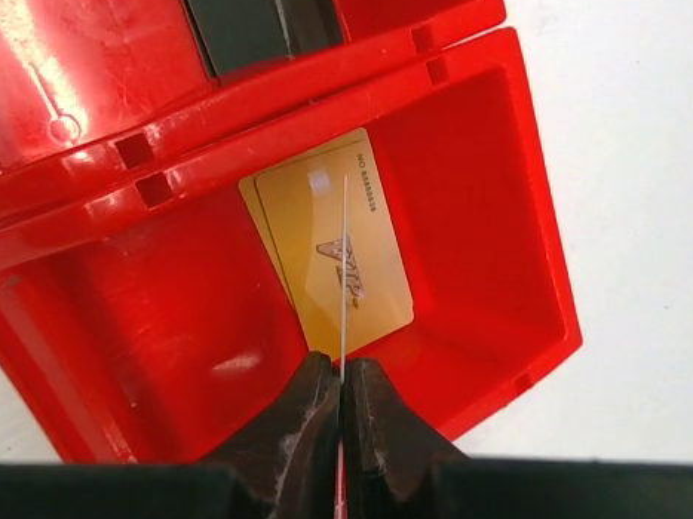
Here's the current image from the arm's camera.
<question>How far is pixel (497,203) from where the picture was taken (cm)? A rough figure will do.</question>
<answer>21 cm</answer>
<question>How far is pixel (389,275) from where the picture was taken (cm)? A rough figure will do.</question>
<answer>26 cm</answer>
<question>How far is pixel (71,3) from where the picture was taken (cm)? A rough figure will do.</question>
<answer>19 cm</answer>
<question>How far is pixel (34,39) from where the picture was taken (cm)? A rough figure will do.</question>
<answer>19 cm</answer>
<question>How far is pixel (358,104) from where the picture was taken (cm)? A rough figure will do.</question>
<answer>16 cm</answer>
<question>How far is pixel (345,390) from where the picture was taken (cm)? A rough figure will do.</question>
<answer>12 cm</answer>
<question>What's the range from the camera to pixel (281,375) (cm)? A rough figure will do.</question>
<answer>24 cm</answer>
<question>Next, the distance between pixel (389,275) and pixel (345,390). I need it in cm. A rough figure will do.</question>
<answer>14 cm</answer>
